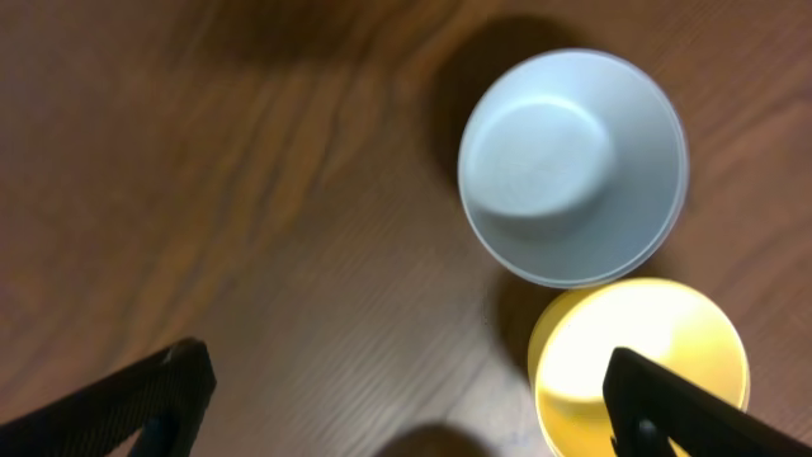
The estimated width of the white cup seen at (574, 170) is 123 millimeters.
